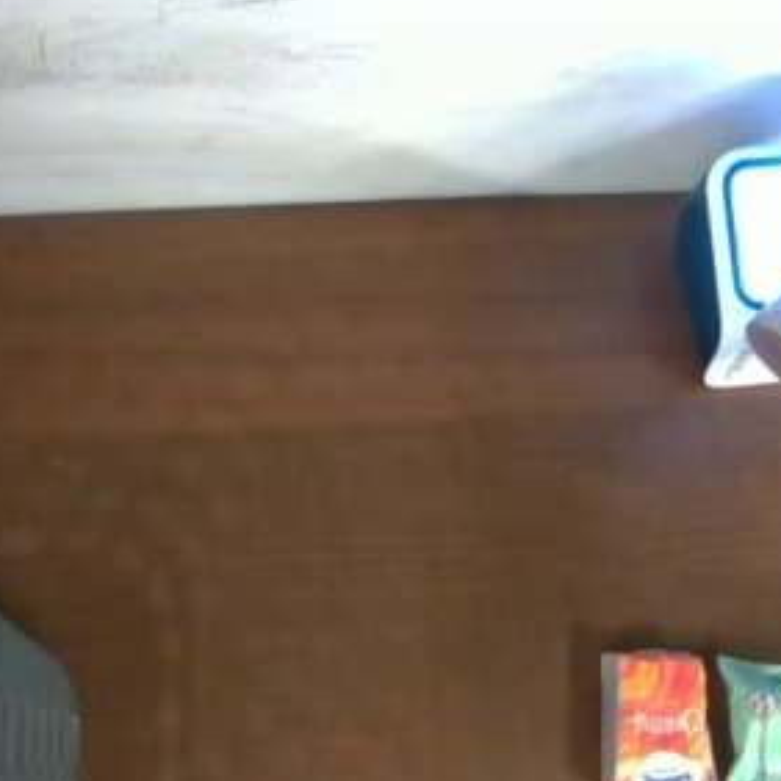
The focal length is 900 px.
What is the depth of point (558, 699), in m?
0.49
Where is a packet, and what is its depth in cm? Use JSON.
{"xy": [660, 779], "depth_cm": 45.6}
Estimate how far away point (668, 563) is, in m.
0.52
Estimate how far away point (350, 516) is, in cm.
52.2
